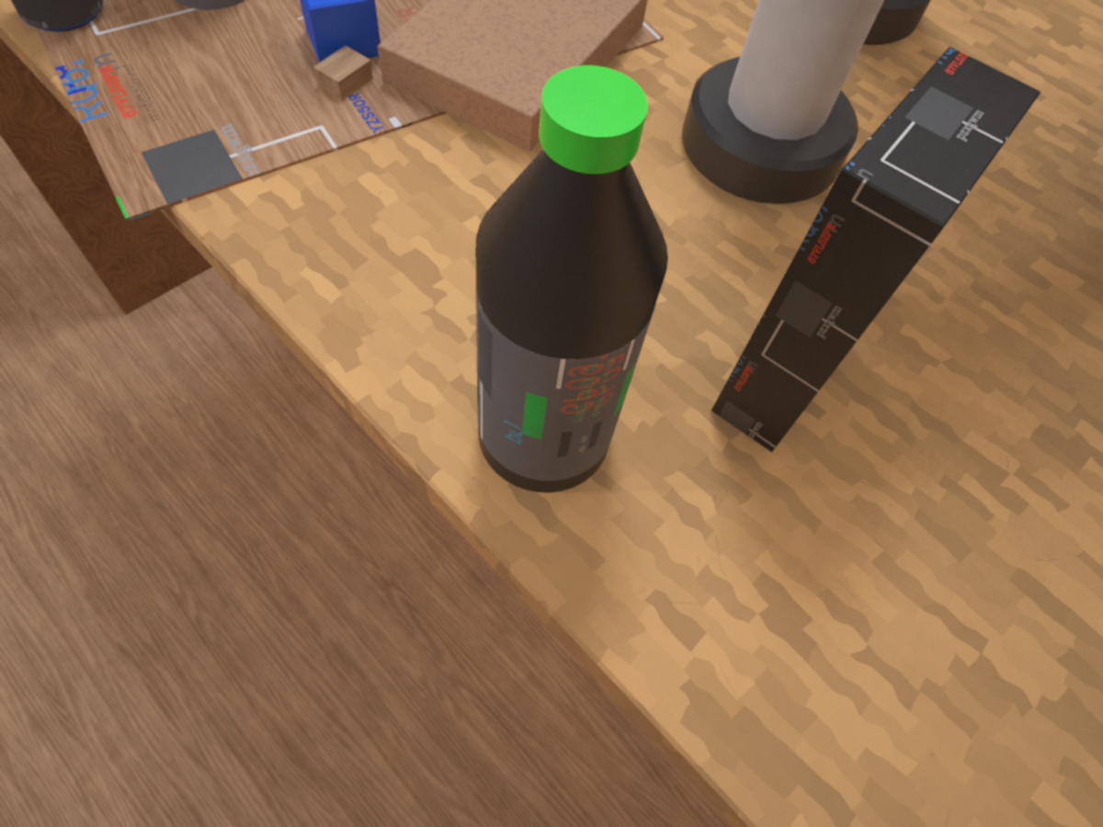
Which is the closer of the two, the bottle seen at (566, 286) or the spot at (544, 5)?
the bottle seen at (566, 286)
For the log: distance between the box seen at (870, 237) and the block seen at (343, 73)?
36.6 cm
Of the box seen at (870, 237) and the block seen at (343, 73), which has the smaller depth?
the box
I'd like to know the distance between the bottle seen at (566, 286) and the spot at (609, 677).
18.3 cm
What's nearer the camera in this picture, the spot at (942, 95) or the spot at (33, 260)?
the spot at (942, 95)
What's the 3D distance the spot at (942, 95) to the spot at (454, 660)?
93.2 cm
